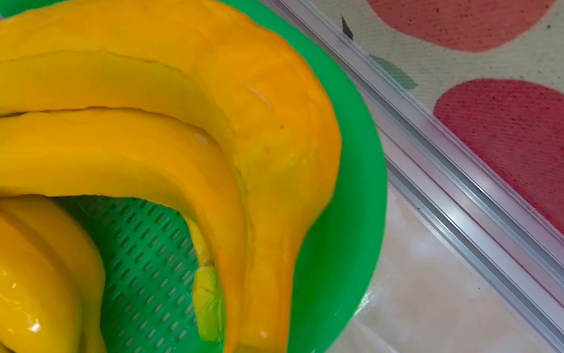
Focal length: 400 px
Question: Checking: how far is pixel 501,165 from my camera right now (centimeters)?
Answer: Close to 26.2 cm.

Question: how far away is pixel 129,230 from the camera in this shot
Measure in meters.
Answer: The depth is 0.226 m.

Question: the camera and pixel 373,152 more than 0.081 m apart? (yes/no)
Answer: Yes.

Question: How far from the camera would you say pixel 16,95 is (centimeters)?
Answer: That's 14.9 cm.

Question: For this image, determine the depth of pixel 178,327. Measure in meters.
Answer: About 0.208 m from the camera.

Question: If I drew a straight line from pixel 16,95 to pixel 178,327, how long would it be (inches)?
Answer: 5.2 in or so.

